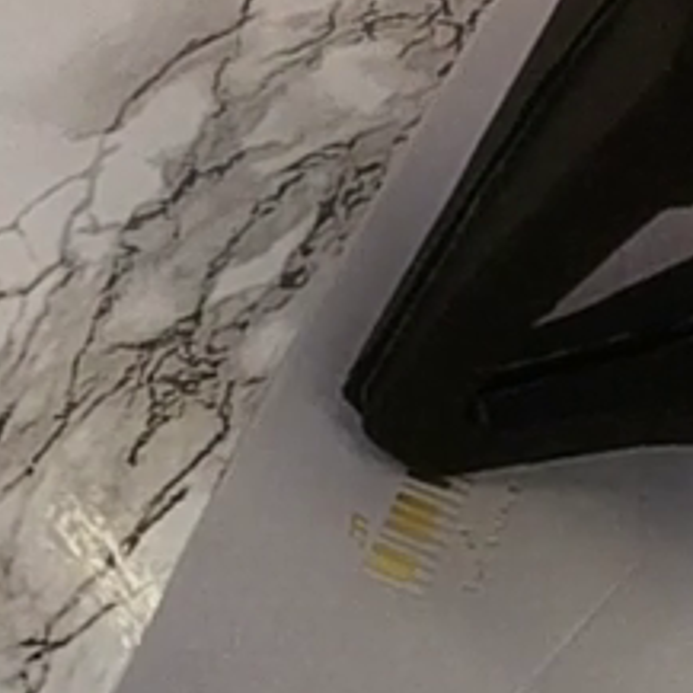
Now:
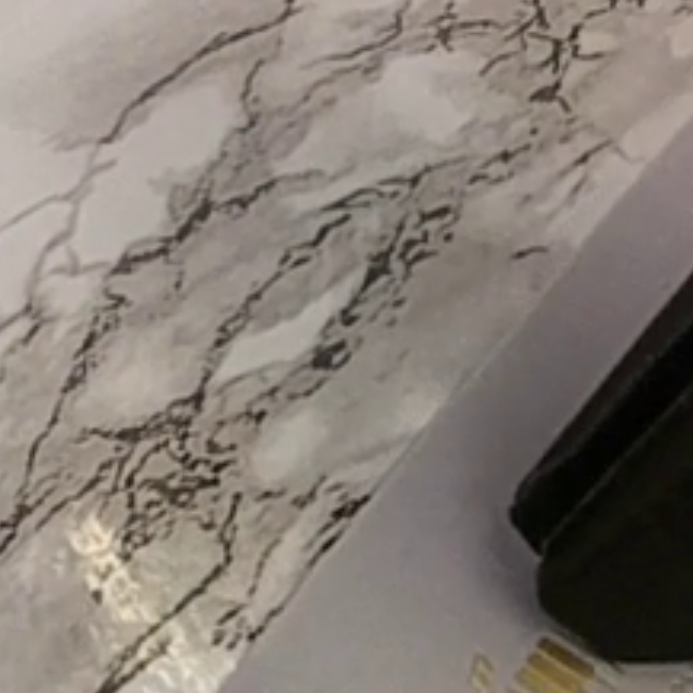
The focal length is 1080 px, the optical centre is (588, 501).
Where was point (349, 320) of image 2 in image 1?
[307, 252]
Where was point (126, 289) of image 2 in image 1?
[136, 240]
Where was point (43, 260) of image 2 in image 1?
[70, 223]
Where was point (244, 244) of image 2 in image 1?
[223, 201]
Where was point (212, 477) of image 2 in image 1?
[211, 371]
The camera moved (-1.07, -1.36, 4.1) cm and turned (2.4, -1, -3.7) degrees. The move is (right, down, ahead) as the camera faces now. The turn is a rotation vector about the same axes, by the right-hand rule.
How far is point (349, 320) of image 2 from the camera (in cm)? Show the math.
Same point in image 1: (307, 252)
Lens distortion: too large to triangulate
Estimated depth ≈ 12.6 cm
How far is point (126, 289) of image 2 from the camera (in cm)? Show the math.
Same point in image 1: (136, 240)
Lens distortion: too large to triangulate
Estimated depth ≈ 12.0 cm
